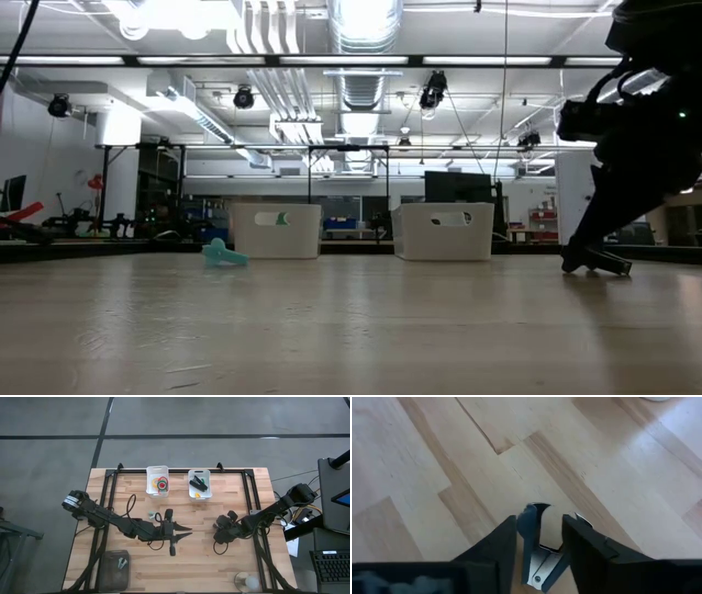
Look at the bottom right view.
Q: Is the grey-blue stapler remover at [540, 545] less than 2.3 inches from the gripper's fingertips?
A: yep
